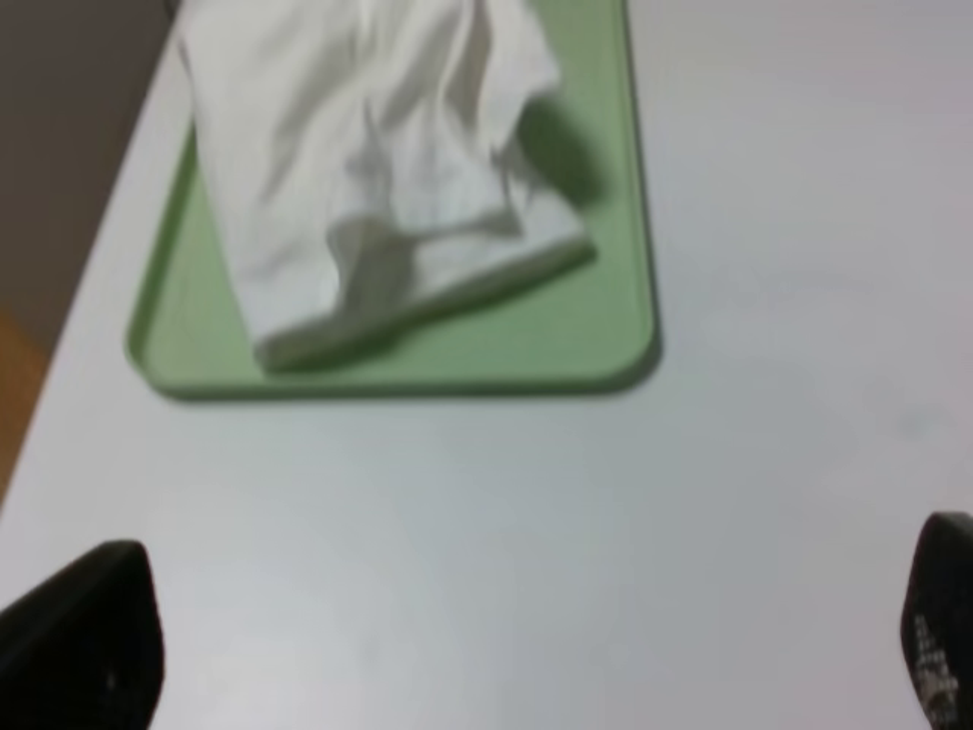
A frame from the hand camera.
<question>What's the approach-axis offset to the tray at pixel 610,327 from the fingertips?</question>
<answer>26.1 centimetres</answer>
<question>How far laterally do the gripper fingers have to travel to be aligned with the tray at pixel 610,327?</question>
<answer>4.7 centimetres to the right</answer>
